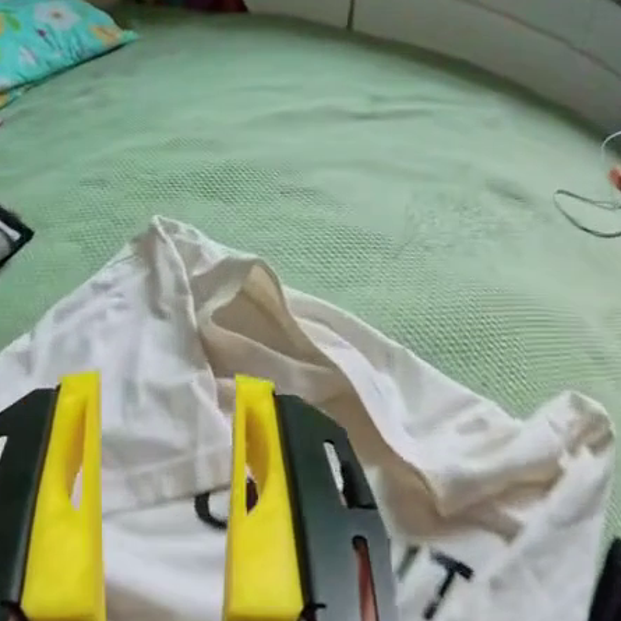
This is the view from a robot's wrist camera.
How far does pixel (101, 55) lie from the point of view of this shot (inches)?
36.9 inches
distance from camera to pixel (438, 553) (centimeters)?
26.3 centimeters
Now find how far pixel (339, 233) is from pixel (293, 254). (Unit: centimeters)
7.4 centimeters
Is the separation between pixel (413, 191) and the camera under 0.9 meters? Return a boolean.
true
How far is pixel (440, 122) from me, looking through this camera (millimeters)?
807 millimeters
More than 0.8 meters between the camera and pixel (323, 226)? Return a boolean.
false
